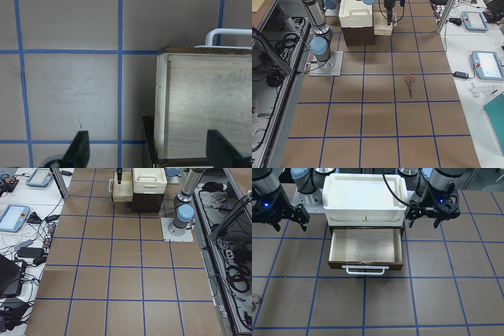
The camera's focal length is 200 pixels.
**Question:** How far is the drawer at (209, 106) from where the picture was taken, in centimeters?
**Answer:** 37.8 centimetres

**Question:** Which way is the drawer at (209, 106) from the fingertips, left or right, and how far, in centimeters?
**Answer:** Right 13.0 centimetres

